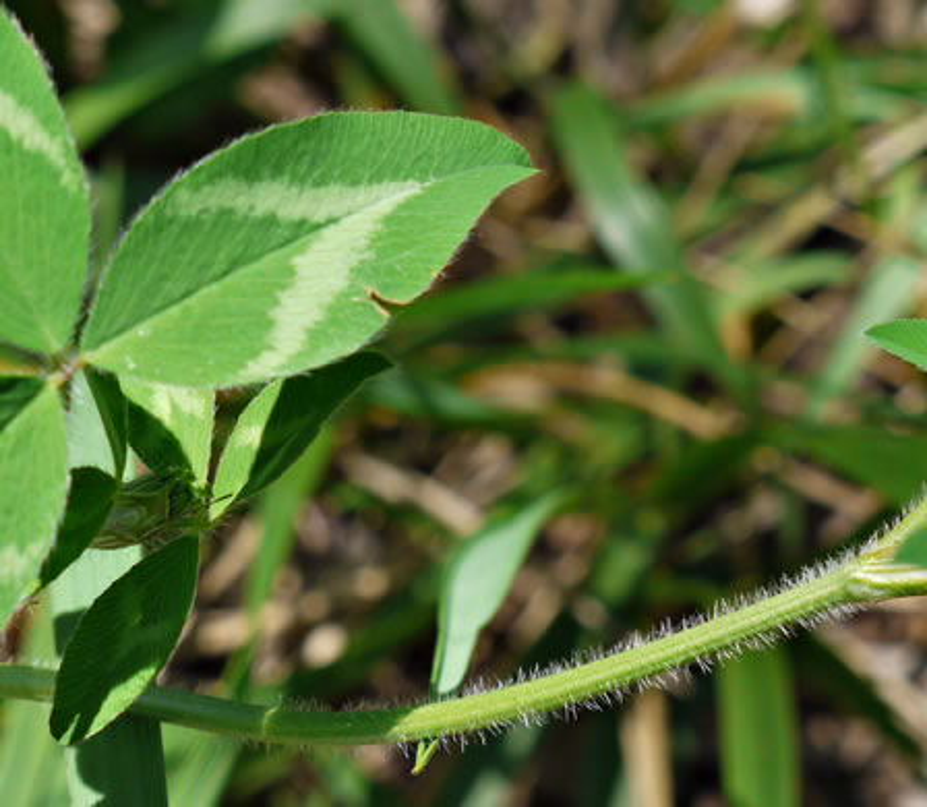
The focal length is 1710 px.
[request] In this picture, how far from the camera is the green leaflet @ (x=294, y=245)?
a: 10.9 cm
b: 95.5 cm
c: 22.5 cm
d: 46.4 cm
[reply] a: 10.9 cm
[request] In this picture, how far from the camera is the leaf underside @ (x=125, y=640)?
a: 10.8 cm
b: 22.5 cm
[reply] a: 10.8 cm
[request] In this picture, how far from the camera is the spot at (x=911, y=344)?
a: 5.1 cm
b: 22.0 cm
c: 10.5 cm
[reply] c: 10.5 cm
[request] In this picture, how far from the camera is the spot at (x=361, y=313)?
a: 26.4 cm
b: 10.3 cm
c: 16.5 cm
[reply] b: 10.3 cm
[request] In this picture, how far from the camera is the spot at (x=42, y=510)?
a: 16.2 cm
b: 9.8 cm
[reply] b: 9.8 cm
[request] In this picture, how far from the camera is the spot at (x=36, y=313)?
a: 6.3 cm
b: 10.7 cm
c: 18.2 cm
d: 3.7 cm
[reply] b: 10.7 cm
